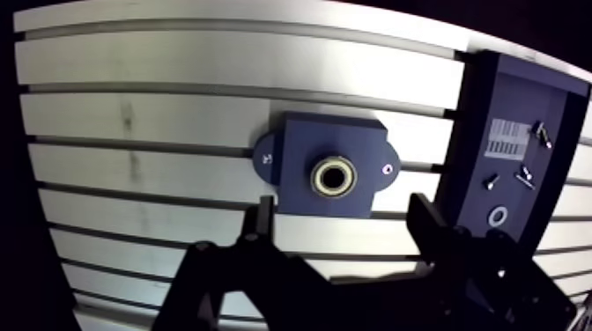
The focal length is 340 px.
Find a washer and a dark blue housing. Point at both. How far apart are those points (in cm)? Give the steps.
Washer: pixel (499, 215), depth ≈ 28.9 cm
Dark blue housing: pixel (300, 145), depth ≈ 23.9 cm
Offset in the image plane ≈ 21.5 cm
Depth offset = 28.9 − 23.9 = 5.0 cm
Straight-line distance = √(offset in the image plane² + depth offset²) = √(21.5² + 5.0²) = 22.1 cm
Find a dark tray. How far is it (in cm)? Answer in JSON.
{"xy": [467, 132], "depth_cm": 25.1}
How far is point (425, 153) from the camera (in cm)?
26.9
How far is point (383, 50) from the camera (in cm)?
23.4
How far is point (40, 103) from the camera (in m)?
0.25
